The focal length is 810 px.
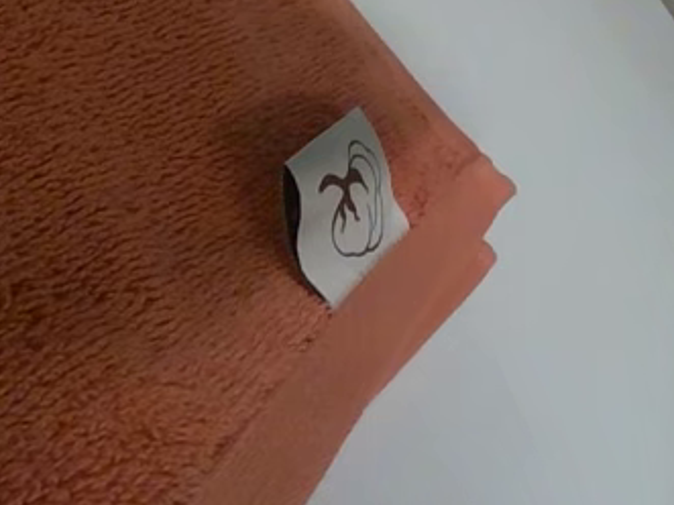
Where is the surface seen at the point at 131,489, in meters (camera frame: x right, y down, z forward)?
(-0.031, 0.035, 0.124)

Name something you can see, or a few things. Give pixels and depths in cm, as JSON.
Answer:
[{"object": "white tag", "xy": [345, 208], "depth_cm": 17.8}]

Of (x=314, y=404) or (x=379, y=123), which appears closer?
(x=314, y=404)

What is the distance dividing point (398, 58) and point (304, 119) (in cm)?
7.4

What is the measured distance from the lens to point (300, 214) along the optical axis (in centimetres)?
16.5

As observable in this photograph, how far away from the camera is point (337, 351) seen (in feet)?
0.549

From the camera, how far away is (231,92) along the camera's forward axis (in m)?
0.177

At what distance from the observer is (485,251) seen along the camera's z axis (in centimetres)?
23.2

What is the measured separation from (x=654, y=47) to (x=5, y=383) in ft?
1.580

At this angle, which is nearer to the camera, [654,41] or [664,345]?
[664,345]

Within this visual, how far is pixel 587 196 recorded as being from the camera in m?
0.316

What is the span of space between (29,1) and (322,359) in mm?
89

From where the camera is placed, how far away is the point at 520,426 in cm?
22.1

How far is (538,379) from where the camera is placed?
0.237 m

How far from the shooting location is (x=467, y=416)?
0.678 ft

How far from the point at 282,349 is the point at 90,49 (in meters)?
0.069

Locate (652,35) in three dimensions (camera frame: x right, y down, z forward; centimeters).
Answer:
(20.7, -14.2, 50.9)

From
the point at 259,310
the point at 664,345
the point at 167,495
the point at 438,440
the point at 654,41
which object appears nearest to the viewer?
the point at 167,495
